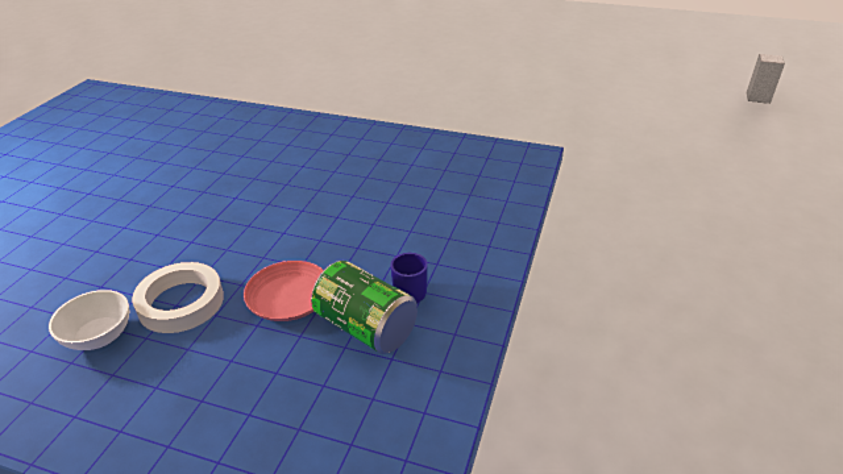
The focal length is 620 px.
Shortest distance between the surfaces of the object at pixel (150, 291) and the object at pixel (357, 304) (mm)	130mm
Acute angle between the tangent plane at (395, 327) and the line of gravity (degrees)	0°
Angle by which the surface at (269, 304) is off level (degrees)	0°
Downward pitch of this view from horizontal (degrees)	38°
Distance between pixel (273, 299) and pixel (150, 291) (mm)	157mm
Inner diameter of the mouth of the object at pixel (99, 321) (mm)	82mm
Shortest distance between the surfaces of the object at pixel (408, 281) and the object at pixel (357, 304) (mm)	21mm
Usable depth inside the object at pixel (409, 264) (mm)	46mm
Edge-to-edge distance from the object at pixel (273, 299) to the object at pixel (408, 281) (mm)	80mm
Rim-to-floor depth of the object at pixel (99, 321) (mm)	30mm
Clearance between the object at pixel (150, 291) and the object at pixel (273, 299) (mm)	31mm
